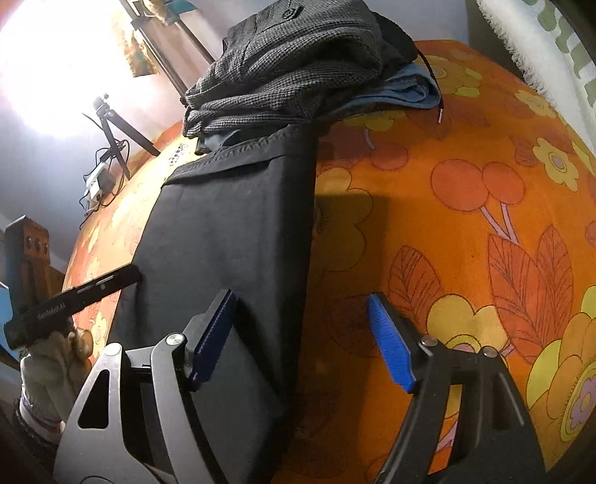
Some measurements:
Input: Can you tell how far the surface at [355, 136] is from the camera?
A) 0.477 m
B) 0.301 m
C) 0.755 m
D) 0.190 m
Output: D) 0.190 m
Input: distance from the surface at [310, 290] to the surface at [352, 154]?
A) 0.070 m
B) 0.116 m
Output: B) 0.116 m
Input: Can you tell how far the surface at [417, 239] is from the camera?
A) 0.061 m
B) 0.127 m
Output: B) 0.127 m
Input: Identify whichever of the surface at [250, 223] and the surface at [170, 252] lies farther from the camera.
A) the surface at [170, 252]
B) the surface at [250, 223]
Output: A) the surface at [170, 252]
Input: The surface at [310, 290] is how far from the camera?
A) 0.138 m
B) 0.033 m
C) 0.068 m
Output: A) 0.138 m
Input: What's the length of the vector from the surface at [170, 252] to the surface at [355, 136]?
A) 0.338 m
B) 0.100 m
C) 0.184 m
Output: C) 0.184 m
